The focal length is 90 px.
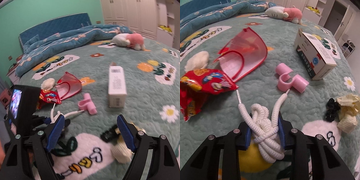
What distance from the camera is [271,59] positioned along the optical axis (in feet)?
0.621

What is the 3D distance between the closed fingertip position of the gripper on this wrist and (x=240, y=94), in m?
0.055

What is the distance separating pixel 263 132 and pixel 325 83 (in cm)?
18.8

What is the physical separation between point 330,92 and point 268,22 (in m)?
0.463

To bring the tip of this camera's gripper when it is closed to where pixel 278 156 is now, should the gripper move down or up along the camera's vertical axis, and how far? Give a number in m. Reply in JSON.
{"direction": "down", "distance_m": 0.030}

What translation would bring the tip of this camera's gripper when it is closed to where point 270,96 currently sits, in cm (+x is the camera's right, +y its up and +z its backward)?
(1.0, 3.2, -1.5)

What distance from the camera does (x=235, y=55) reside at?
160 millimetres

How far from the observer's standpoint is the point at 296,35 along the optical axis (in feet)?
0.656

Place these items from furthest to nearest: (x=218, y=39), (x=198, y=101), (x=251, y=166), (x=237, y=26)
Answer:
1. (x=237, y=26)
2. (x=218, y=39)
3. (x=198, y=101)
4. (x=251, y=166)

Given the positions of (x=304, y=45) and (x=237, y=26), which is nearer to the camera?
(x=304, y=45)

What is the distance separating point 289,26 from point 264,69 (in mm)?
382

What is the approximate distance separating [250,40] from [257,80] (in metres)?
0.083

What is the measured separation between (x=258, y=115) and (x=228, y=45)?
0.460 feet

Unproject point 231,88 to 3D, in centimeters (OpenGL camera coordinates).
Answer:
(-6.2, 0.3, -13.0)

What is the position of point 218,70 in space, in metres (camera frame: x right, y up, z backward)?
(-0.094, 0.037, -0.133)

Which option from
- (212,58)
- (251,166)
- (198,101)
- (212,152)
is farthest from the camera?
(212,58)

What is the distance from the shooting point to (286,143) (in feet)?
0.207

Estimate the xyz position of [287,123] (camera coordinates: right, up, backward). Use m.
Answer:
(0.020, -0.038, -0.090)

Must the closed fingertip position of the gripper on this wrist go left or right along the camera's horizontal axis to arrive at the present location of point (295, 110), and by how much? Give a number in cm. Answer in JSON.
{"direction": "right", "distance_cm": 5.2}

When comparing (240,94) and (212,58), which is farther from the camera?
(212,58)

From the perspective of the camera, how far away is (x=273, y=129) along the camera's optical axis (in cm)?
8.6

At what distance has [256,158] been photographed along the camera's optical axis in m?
0.075

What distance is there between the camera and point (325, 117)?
0.440ft

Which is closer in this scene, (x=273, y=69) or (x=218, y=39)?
(x=273, y=69)

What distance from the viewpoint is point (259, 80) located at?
6.20 inches

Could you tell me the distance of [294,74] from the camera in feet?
0.589

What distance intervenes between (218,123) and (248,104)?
0.190 feet
